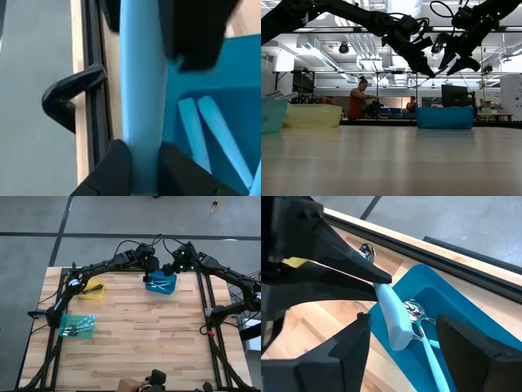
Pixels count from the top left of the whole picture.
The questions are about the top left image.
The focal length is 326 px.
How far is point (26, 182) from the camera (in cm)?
141.7
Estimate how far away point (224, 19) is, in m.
0.082
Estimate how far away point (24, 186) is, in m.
1.413
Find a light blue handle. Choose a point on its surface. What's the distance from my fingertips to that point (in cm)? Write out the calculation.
Where the fingertips would meet: pixel (143, 155), depth ≈ 11.0 cm
Light blue handle: pixel (140, 66), depth ≈ 9.6 cm
Forward = object depth − fingertip depth = 9.6 − 11.0 = -1.4 cm
Right of the fingertips ≈ -0.2 cm
Down from the fingertips ≈ -2.8 cm
Straight-line distance = √(forward² + right² + down²) = √((-1.4)² + (-0.2)² + (-2.8)²) = 3.1 cm
